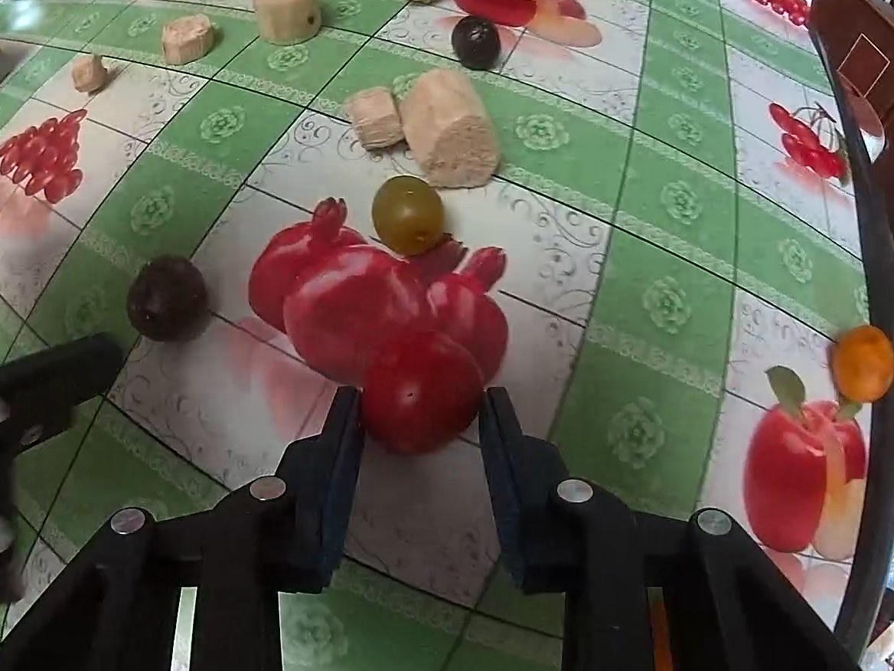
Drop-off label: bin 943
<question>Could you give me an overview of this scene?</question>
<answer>A black gripper reaches over a table covered with a green and white cloth printed with fruit. Small round fruit-like objects and several pale wooden pieces are scattered across the cloth. A round red object sits between the gripper's fingers.</answer>
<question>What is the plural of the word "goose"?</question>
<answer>Geese</answer>
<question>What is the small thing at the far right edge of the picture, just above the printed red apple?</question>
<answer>It is a small, round orange object that looks like a fruit.</answer>
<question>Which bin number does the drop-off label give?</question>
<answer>The label gives bin 943.</answer>
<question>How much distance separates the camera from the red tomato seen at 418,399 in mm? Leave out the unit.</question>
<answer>103</answer>
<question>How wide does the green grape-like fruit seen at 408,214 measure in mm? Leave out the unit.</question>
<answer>23</answer>
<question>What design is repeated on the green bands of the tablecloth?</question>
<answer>The green bands have pale rose-like flowers repeated along them.</answer>
